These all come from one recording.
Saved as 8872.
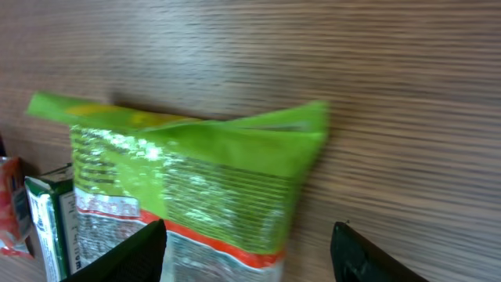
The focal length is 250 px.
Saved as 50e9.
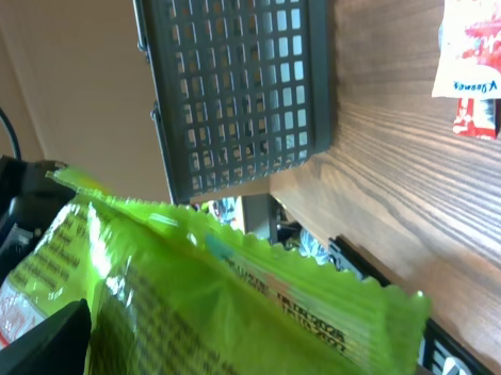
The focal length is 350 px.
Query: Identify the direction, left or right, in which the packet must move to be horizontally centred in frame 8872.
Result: right
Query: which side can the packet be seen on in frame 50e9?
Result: right
